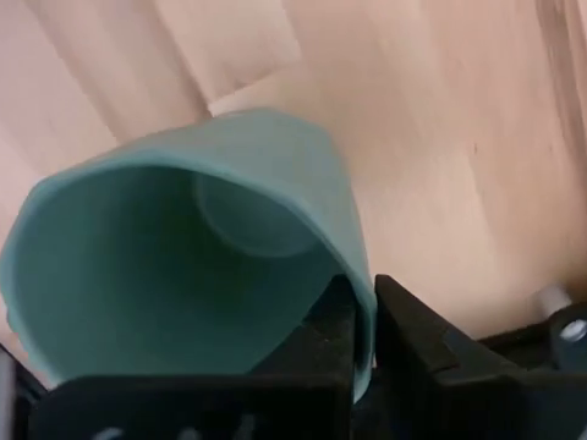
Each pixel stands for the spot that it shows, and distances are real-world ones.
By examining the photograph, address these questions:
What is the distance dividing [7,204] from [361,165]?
0.185 meters

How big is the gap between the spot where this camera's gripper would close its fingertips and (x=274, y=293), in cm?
6.1

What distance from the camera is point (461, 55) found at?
15.0cm

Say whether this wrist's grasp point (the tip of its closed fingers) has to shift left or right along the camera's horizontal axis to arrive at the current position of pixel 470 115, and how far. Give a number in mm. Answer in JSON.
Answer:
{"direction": "right", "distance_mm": 53}

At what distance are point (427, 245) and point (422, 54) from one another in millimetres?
89

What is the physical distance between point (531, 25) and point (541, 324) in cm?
15.1

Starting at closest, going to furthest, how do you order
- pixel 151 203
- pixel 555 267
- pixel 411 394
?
1. pixel 411 394
2. pixel 151 203
3. pixel 555 267

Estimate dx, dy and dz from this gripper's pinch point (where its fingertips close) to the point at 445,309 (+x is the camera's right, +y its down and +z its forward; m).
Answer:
(0.062, 0.030, 0.102)

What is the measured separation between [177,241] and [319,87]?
8.5cm

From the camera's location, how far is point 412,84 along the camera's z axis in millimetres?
159

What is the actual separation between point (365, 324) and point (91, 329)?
0.080 metres

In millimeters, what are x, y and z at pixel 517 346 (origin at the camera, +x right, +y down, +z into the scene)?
(120, 68, 201)

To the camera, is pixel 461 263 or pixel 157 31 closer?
pixel 157 31

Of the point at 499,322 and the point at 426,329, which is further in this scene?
the point at 499,322

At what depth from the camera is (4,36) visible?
178mm

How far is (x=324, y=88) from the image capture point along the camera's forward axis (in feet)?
0.543

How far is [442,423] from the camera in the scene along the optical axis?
55 millimetres

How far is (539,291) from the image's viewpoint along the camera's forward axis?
19.4 centimetres

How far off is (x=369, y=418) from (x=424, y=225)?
10.7 cm

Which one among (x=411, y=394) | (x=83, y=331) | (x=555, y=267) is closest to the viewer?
(x=411, y=394)

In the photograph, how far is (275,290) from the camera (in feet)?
0.531

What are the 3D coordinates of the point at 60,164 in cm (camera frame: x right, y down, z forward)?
(-11.3, -2.7, 20.4)

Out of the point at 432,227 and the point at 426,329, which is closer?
the point at 426,329

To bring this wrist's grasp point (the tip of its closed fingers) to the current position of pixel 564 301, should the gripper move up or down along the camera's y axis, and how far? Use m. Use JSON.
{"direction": "down", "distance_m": 0.023}

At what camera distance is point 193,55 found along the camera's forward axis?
0.169 meters

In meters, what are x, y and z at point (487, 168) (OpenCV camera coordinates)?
(0.086, -0.023, 0.169)

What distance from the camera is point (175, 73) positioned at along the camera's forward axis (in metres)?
0.174
